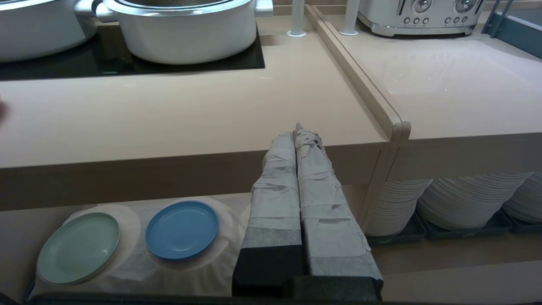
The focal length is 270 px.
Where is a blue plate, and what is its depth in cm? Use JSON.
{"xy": [183, 225], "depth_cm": 75.1}
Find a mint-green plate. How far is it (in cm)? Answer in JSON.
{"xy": [79, 247], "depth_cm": 70.8}
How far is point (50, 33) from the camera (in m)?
0.596
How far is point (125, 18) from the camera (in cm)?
52.5
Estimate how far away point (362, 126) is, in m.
0.420
